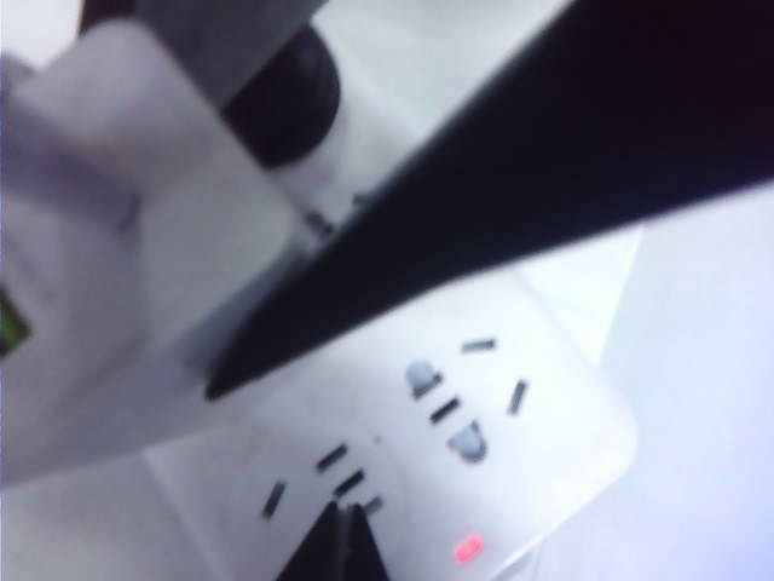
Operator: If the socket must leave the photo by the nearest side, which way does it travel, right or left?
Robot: Right
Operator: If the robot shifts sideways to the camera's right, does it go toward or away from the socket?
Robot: Toward
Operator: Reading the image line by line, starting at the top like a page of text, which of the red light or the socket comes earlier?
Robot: The socket
